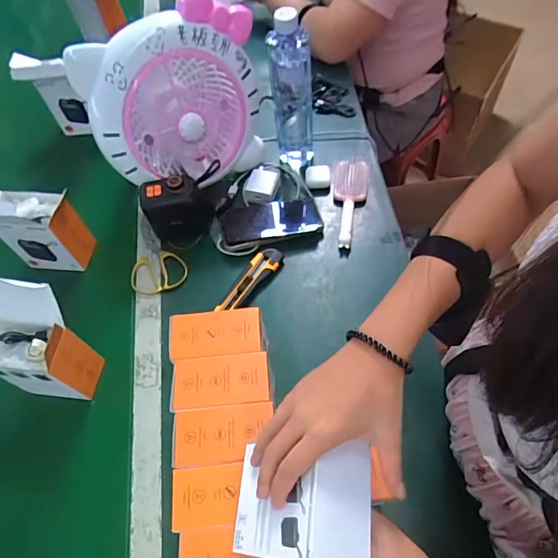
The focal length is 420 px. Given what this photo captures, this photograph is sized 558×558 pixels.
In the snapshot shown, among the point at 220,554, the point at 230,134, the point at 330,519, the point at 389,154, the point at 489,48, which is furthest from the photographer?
the point at 489,48

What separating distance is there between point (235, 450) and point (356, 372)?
195 millimetres

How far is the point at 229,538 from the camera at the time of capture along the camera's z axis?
382 mm

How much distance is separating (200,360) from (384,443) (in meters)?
0.26

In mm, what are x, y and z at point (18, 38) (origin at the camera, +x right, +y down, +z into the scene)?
(-673, -607, 1209)

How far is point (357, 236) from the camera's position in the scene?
2.263 ft

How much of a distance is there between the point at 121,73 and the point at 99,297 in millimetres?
432

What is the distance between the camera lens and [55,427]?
0.81 meters

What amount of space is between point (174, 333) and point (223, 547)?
250 mm

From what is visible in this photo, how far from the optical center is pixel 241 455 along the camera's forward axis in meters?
0.43

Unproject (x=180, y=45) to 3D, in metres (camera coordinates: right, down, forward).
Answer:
(-0.128, -0.301, 0.609)

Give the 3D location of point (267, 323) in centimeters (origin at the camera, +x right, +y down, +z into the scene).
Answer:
(-1.6, 6.9, 61.3)

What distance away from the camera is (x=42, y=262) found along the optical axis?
703 mm

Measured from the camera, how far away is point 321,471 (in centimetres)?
29.9

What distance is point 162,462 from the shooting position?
20.53 inches

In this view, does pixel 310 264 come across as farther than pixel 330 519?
Yes

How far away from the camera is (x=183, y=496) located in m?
0.41

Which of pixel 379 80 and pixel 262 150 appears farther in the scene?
pixel 379 80

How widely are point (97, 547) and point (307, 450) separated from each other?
712 millimetres

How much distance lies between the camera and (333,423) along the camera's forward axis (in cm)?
29.6

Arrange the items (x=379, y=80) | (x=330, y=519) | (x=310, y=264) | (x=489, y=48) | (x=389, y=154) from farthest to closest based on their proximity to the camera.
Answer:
(x=489, y=48), (x=389, y=154), (x=379, y=80), (x=310, y=264), (x=330, y=519)

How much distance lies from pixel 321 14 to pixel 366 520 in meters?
0.91

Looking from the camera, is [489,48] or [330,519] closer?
[330,519]
